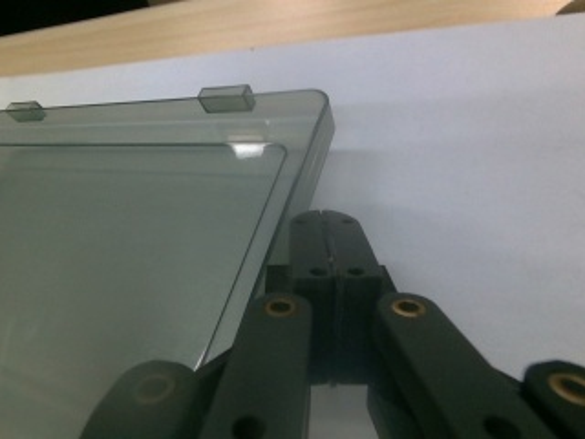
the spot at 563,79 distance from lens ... 0.128 m
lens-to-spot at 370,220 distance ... 0.124 m
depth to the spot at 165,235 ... 0.129 m
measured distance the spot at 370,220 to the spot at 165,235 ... 0.066 m
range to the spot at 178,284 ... 0.110 m
